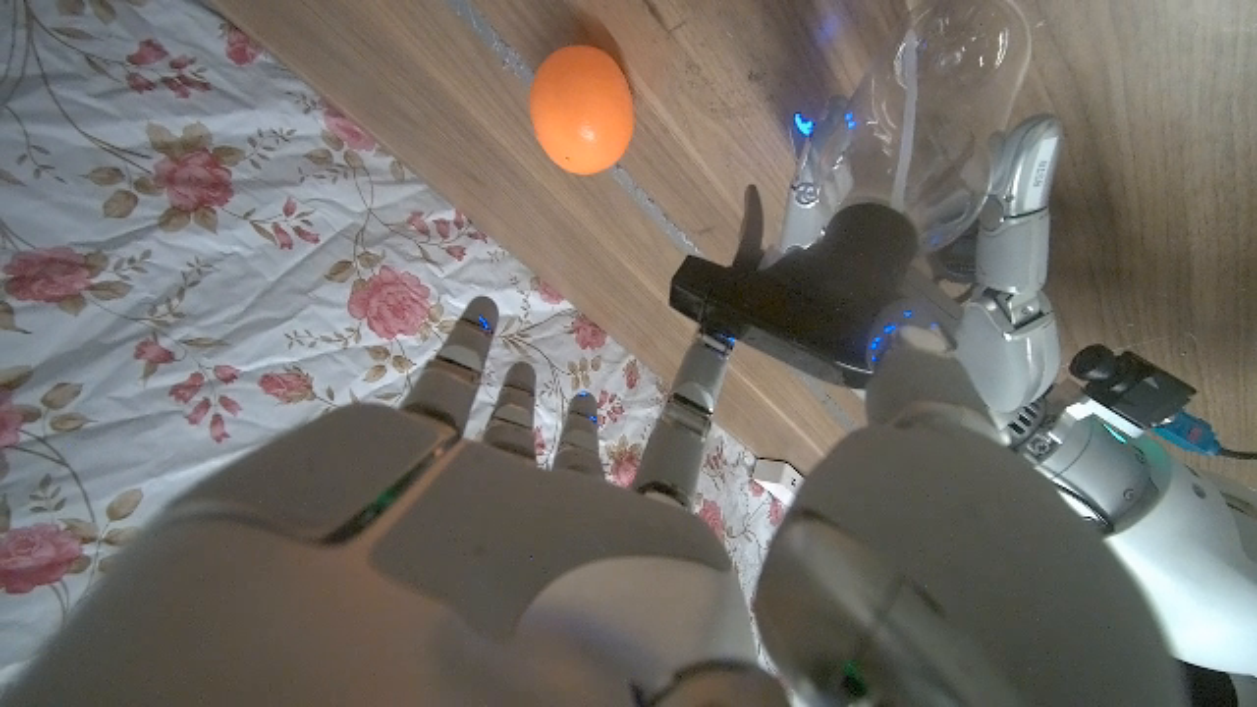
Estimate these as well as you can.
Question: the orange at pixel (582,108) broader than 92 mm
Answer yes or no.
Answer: no

